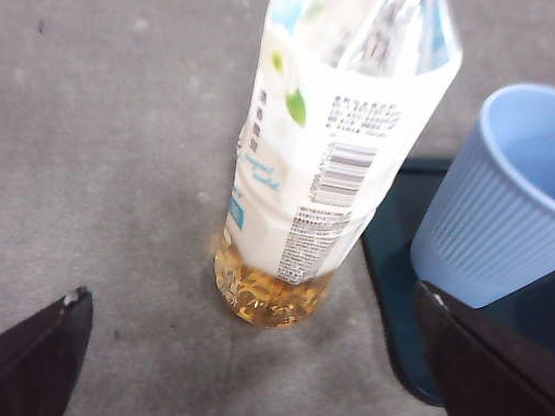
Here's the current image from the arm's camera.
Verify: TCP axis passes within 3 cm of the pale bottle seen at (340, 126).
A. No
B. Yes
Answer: A
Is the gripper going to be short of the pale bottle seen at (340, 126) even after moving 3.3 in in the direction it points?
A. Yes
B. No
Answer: B
